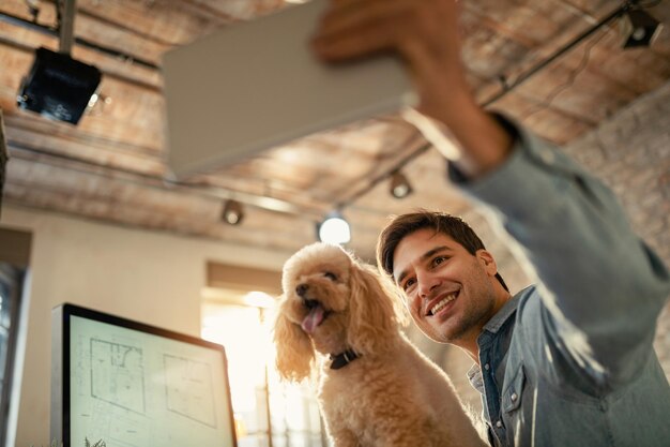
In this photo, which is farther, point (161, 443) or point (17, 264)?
point (17, 264)

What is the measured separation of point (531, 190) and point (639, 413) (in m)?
0.56

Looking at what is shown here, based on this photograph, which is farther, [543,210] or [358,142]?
[358,142]

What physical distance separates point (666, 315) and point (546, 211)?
4048mm

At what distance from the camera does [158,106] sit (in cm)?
376

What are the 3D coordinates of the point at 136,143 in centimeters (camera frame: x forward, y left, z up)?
(407, 145, 58)

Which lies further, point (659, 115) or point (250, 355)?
point (250, 355)

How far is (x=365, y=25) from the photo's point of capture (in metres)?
0.53

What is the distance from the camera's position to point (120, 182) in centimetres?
449

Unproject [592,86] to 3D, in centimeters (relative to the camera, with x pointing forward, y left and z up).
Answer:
(412, -190, 101)

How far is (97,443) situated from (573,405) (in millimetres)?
1026

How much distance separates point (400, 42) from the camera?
1.68 feet

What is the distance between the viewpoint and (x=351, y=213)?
17.4ft

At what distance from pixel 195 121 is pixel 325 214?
4.50 meters

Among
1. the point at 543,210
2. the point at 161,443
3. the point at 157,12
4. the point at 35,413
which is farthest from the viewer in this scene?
the point at 35,413

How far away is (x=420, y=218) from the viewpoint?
161cm

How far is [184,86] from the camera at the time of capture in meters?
0.60

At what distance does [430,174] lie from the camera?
15.7 feet

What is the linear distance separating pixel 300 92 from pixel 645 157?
14.5 ft

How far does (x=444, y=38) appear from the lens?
538mm

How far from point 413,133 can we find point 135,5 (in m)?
2.13

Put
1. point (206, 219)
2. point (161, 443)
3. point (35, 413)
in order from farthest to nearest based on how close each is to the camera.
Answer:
point (206, 219), point (35, 413), point (161, 443)

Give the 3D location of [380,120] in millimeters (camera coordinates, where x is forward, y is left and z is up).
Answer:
(4051, -330, 745)
